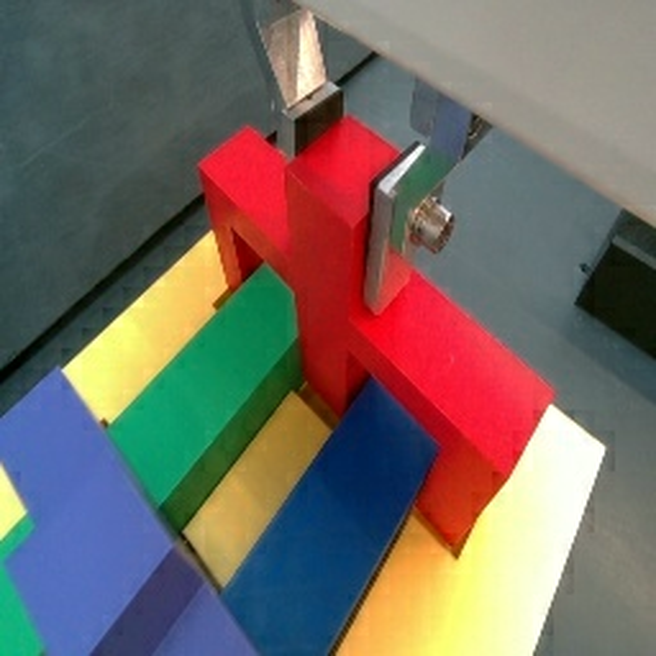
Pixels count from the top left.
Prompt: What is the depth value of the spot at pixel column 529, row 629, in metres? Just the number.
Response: 0.157

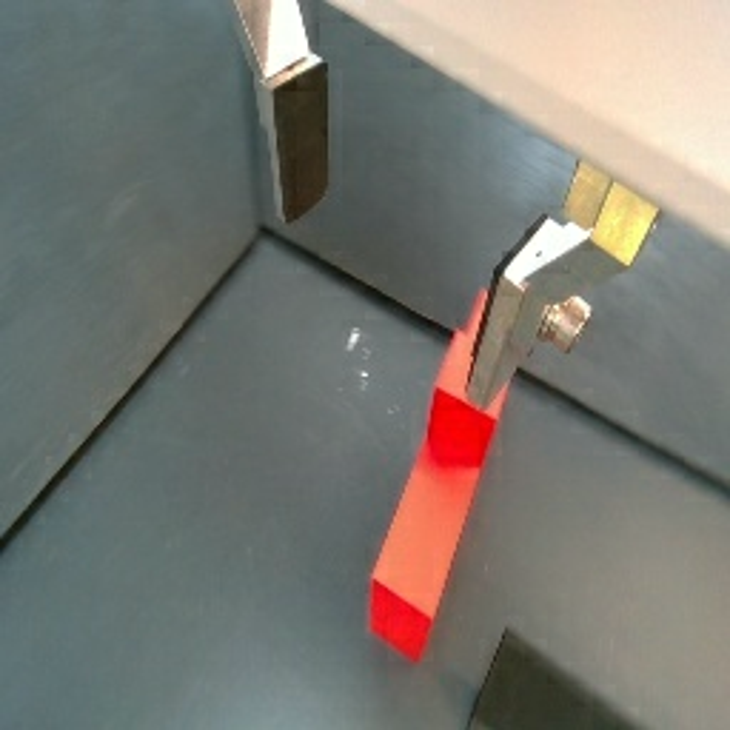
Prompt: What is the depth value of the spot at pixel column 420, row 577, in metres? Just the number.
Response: 0.200

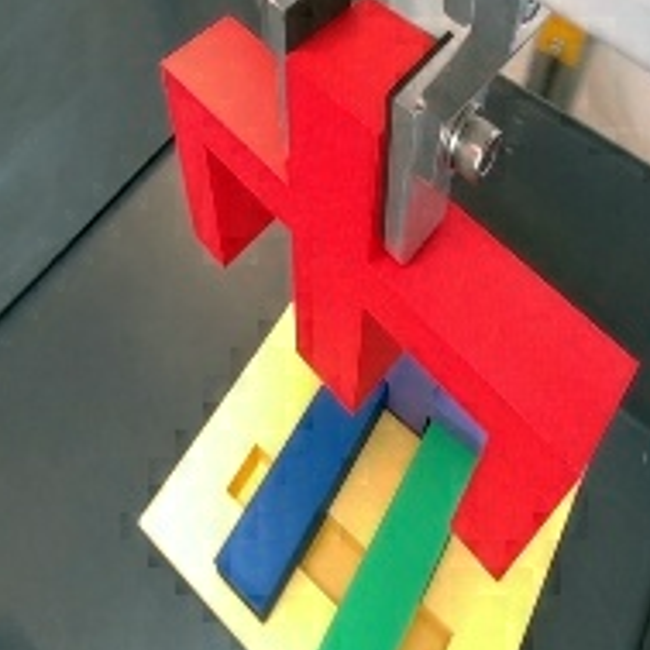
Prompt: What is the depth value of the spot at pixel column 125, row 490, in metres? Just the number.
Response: 0.424

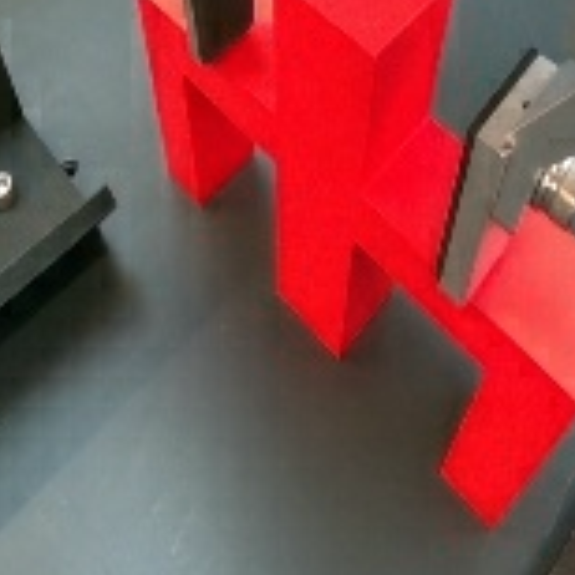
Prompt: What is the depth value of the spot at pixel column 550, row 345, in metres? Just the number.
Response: 0.128

